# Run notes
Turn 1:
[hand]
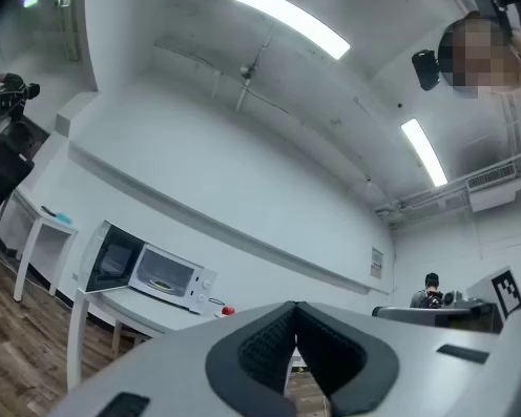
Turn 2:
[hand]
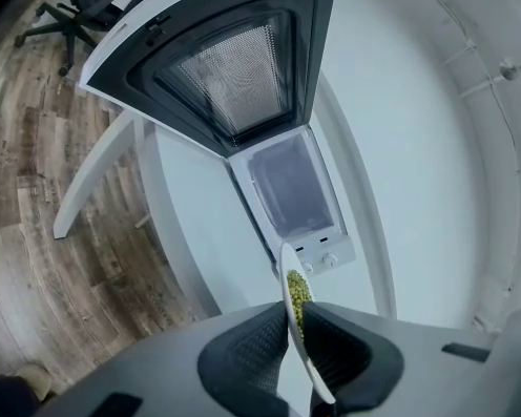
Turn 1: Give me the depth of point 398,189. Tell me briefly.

Roughly 7.5 feet from the viewpoint.

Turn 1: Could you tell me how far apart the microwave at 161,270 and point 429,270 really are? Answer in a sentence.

It's about 12.5 feet.

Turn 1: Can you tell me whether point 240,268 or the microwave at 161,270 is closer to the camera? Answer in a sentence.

It's the microwave at 161,270.

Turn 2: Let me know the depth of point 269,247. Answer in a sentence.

That's 1.6 feet.

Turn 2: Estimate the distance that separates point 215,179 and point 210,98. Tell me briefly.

approx 0.6 feet

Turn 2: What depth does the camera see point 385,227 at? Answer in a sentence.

I'd estimate 3.3 feet.

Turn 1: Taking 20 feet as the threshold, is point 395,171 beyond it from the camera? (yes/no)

no

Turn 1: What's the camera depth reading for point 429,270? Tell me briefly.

Depth: 5.7 feet.

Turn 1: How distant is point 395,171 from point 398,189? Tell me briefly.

Around 1.5 feet, point to point.

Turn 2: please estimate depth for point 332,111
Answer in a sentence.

It's 3.6 feet away.

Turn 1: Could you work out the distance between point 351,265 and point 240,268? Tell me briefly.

Roughly 5.5 feet in a straight line.

